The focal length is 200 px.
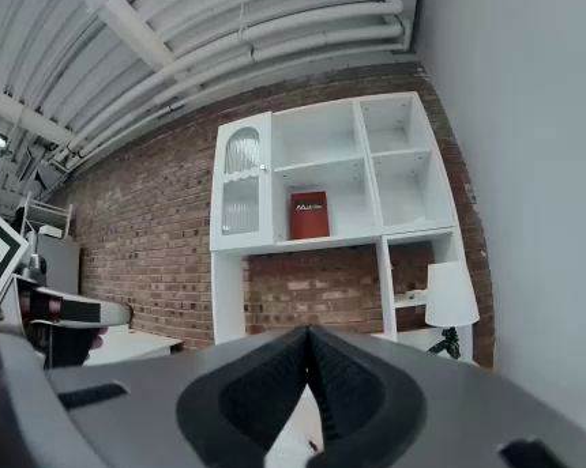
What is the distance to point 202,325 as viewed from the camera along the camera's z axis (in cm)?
119.1

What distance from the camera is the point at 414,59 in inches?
43.43

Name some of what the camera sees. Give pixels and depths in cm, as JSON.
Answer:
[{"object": "red book", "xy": [310, 214], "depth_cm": 96.1}]

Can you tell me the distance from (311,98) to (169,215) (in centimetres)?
131.9

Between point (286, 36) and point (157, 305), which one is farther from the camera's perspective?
point (157, 305)

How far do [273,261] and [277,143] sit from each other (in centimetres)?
61.9

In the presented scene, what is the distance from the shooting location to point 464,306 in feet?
1.407

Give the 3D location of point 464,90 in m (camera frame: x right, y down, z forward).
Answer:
(0.894, -0.763, 0.739)

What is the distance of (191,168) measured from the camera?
1443 millimetres

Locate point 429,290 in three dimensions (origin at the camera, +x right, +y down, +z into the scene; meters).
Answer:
(0.395, 0.169, 0.519)

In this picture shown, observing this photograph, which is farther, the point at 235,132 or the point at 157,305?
the point at 157,305

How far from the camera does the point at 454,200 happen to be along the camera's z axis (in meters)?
0.906

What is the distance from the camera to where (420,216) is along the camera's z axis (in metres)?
0.884

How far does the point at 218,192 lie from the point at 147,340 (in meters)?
1.103

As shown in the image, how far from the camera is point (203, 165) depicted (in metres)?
1.408

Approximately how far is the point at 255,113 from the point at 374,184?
1.107 meters

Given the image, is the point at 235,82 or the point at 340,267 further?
the point at 235,82

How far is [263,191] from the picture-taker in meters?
0.842
